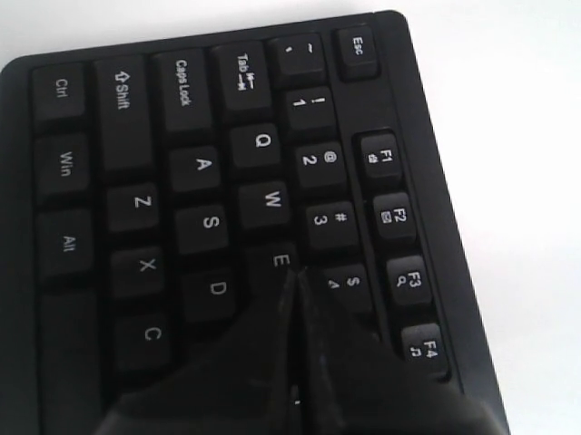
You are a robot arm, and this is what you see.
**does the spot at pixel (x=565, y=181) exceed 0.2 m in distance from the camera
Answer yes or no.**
No.

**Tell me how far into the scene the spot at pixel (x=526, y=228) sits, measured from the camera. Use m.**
The z-distance from the camera to the spot at pixel (x=526, y=228) is 0.152 m.

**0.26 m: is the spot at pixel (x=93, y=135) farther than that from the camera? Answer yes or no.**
No.

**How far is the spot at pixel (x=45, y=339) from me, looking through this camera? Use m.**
The range from the camera to the spot at pixel (x=45, y=339) is 0.124 m.

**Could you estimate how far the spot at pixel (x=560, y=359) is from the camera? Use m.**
From the viewpoint of this photo, the spot at pixel (x=560, y=359) is 0.142 m away.

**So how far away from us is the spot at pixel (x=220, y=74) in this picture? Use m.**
The camera is separated from the spot at pixel (x=220, y=74) by 0.143 m.

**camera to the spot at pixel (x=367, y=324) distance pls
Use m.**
From the viewpoint of this photo, the spot at pixel (x=367, y=324) is 0.128 m away.

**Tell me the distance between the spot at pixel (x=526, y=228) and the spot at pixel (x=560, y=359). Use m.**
Taking depth into account, the spot at pixel (x=526, y=228) and the spot at pixel (x=560, y=359) are 0.042 m apart.

